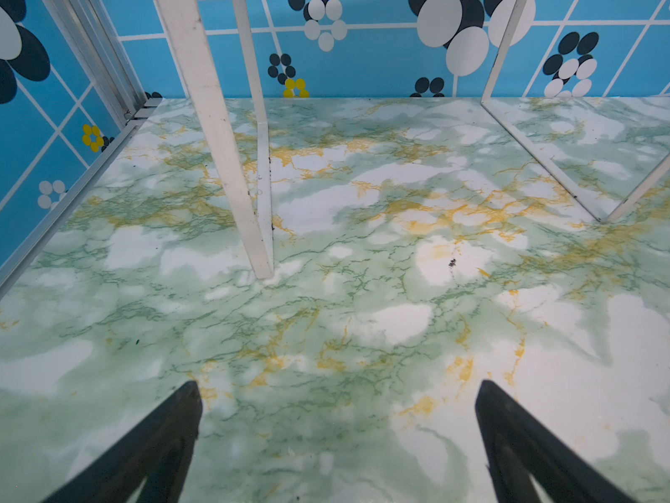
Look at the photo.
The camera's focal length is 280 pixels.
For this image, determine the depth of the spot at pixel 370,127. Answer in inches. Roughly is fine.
Around 13 in
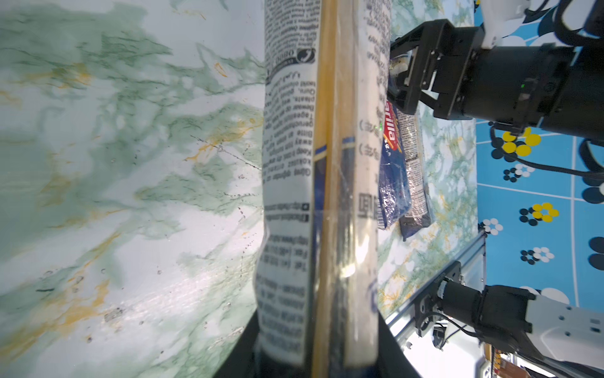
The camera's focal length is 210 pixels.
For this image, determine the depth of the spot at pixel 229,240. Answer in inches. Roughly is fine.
Around 7 in
